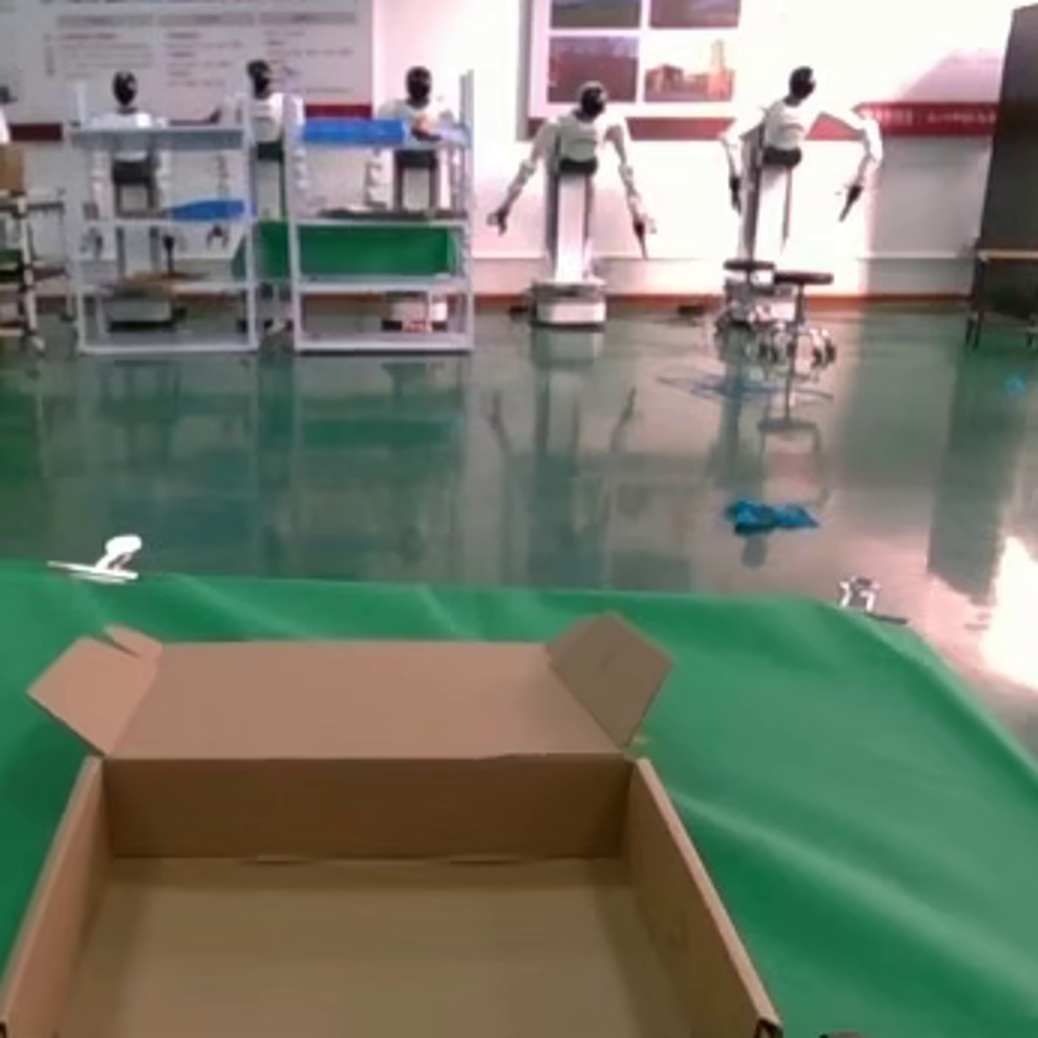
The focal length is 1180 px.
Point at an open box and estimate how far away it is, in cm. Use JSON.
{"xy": [388, 907], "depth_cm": 49.2}
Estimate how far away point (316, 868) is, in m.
0.516
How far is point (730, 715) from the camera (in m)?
0.662
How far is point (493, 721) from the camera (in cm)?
54.8
